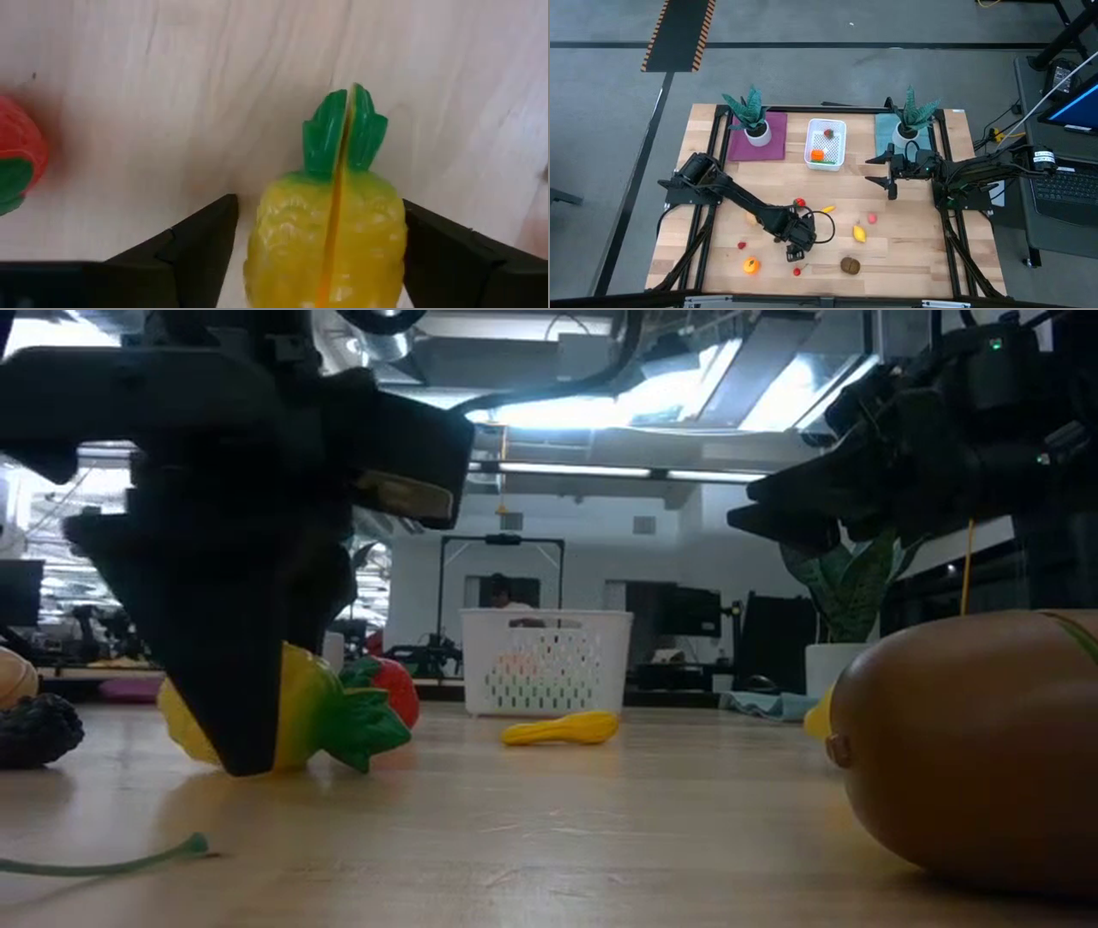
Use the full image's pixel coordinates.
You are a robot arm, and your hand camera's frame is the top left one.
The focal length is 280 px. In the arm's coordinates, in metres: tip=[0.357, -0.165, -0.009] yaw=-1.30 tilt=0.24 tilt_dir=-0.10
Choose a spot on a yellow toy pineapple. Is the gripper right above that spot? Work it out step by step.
Yellow toy pineapple: at (329, 231)
Where the gripper would land: (302, 205)
Error right in the picture ≈ 0.000 m
Error up in the picture ≈ 0.006 m, ignoring height (the point only appears below the landing spot because of the viewpoint)
Picture right, in the arm's axes = (cos(yaw), sin(yaw)) = (cos(-1.30), sin(-1.30)) = (0.267, -0.964)
Picture up, in the arm's axes = (-sin(yaw), cos(yaw)) = (0.964, 0.267)
Move = error right × picture right + error up × picture up = 0.000 × (0.267, -0.964) + 0.006 × (0.964, 0.267) = (0.006, 0.002) m
Target = tip + move = (0.357, -0.165) + (0.006, 0.002) = (0.363, -0.163) m
Distance to move = √(0.006² + 0.002²) = 0.006 m
Lined up (within 0.02 m)? 0.006 < 0.02, so yes
